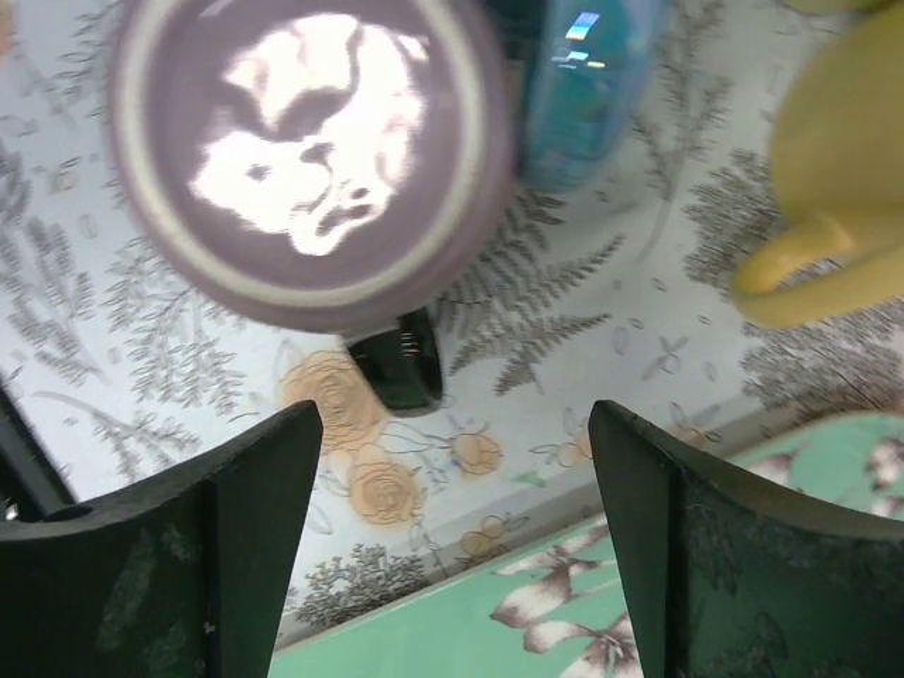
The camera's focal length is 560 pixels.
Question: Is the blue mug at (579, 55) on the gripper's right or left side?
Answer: right

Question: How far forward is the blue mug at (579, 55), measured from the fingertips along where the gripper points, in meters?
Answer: 0.02

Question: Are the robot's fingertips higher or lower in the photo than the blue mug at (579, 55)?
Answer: lower

